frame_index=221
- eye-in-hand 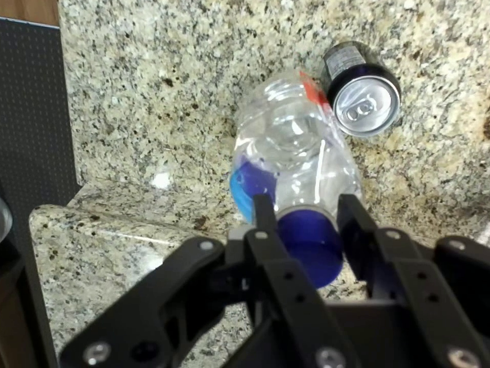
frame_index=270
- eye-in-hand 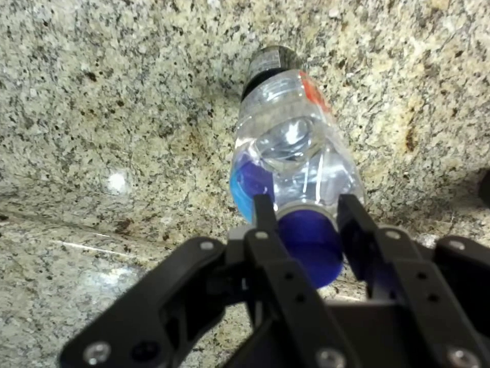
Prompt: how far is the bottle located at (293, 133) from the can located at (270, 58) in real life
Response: about 16.7 cm

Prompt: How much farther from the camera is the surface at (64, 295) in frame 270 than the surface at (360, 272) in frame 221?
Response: 29.7 cm

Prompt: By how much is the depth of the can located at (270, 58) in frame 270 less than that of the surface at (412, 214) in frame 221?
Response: 17.1 cm

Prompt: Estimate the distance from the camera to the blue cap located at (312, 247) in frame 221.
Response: about 15.4 cm

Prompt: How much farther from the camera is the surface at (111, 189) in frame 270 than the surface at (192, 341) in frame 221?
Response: 38.9 cm

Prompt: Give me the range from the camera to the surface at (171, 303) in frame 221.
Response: about 9.4 cm

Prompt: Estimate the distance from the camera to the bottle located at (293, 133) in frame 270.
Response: about 19.8 cm

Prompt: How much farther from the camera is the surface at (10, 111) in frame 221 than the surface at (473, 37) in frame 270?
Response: 106.8 cm

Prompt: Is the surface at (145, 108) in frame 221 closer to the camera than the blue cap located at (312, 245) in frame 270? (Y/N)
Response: N

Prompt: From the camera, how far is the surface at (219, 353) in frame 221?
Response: about 52.8 cm

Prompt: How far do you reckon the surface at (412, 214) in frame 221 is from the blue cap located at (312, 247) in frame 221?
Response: about 41.0 cm

